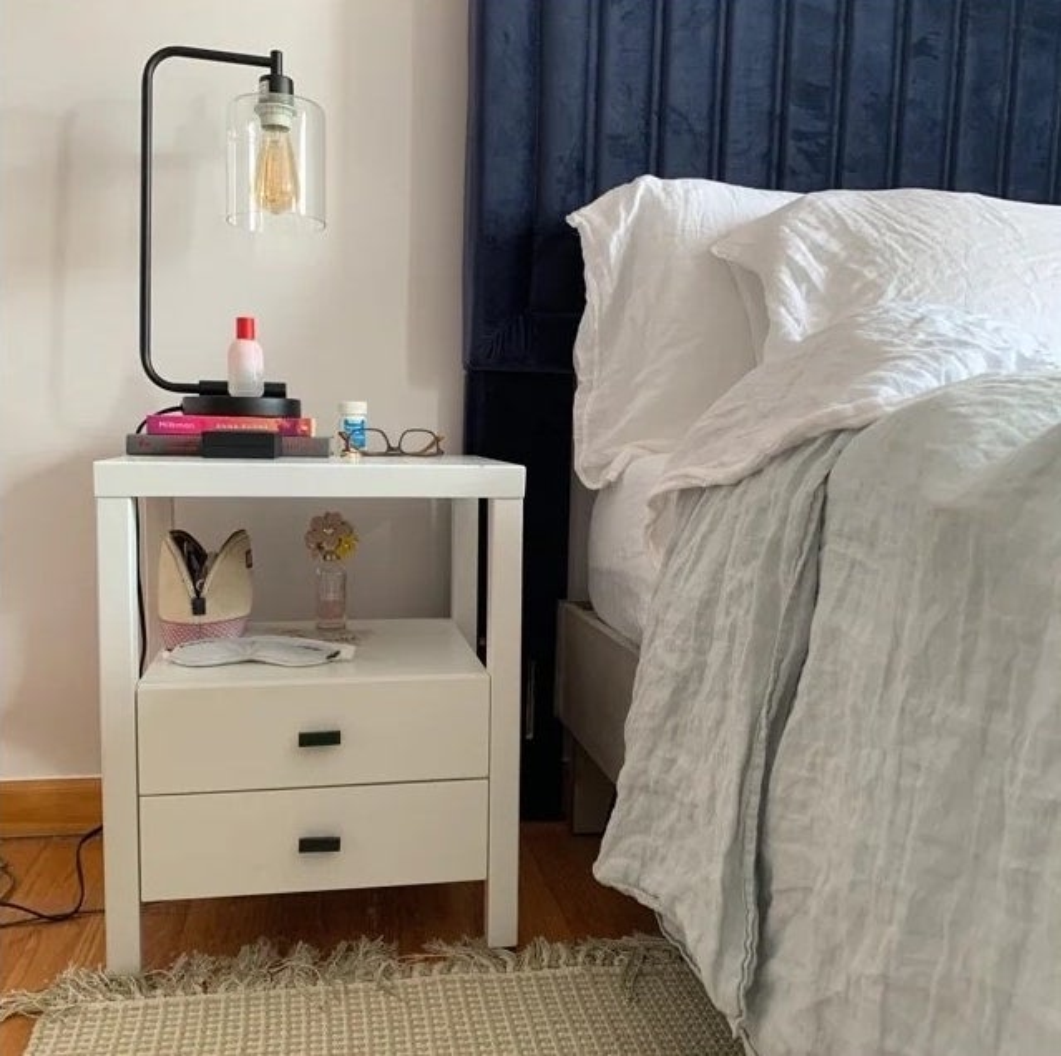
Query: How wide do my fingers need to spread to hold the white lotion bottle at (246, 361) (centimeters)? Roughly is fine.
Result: about 4 centimeters
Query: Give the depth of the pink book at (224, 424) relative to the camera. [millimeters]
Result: about 1878 millimeters
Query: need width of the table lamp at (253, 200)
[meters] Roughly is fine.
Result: about 0.22 meters
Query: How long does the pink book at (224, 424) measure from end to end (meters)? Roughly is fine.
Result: about 0.19 meters
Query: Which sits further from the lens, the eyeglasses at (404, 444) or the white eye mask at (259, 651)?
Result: the eyeglasses
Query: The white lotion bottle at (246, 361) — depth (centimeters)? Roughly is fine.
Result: about 193 centimeters
